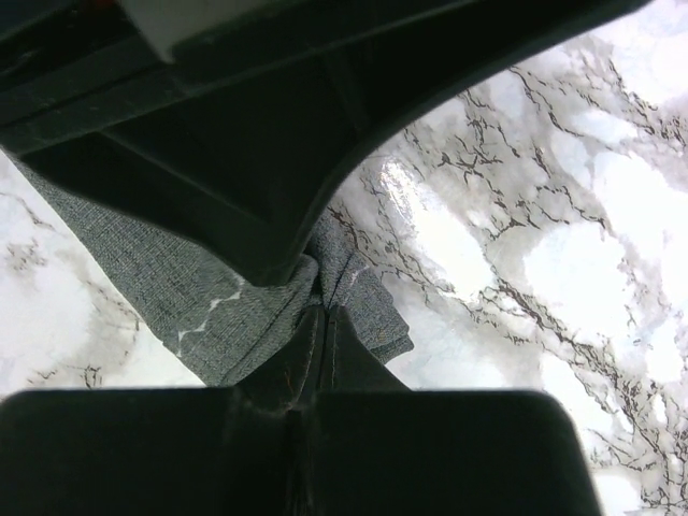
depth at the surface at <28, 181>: 7 inches
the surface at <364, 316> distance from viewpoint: 7 inches
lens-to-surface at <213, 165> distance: 3 inches
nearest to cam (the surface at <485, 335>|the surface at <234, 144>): The surface at <234, 144>
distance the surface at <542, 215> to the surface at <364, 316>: 4 inches
